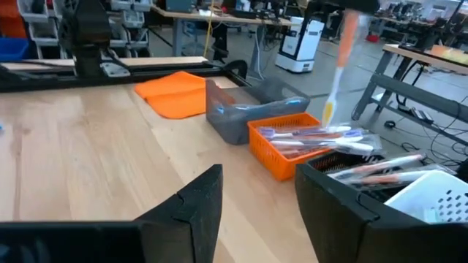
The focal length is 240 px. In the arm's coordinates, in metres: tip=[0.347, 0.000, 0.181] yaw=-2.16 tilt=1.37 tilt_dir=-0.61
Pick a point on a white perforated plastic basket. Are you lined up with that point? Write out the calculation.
White perforated plastic basket: at (437, 192)
Going straight down, the gripper lands: below the picture
Error right in the picture ~ 0.301 m
Error up in the picture ~ 0.159 m
Picture right, in the arm's axes = (cos(yaw), sin(yaw)) = (cos(-2.16), sin(-2.16)) = (-0.556, -0.831)
Picture up, in the arm's axes = (-sin(yaw), cos(yaw)) = (0.831, -0.556)
Move = error right * picture right + error up * picture up = 0.301 * (-0.556, -0.831) + 0.159 * (0.831, -0.556) = (-0.035, -0.339) m
Target = tip + move = (0.347, 0.000) + (-0.035, -0.339) = (0.312, -0.339) m
Length of the move = sqrt((-0.035)**2 + (-0.339)**2) = 0.341 m
Lined up (within 0.02 m)? 0.341 >= 0.02, so no
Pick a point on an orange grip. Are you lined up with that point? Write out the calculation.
Orange grip: at (352, 15)
Going straight down, the gripper lands: below the picture
Error right in the picture ~ 0.090 m
Error up in the picture ~ 0.159 m
Picture right, in the arm's axes = (cos(yaw), sin(yaw)) = (cos(-2.16), sin(-2.16)) = (-0.556, -0.831)
Picture up, in the arm's axes = (-sin(yaw), cos(yaw)) = (0.831, -0.556)
Move = error right * picture right + error up * picture up = 0.090 * (-0.556, -0.831) + 0.159 * (0.831, -0.556) = (0.082, -0.163) m
Target = tip + move = (0.347, 0.000) + (0.082, -0.163) = (0.429, -0.163) m
Length of the move = sqrt(0.082**2 + (-0.163)**2) = 0.182 m
Lined up (within 0.02 m)? 0.182 >= 0.02, so no
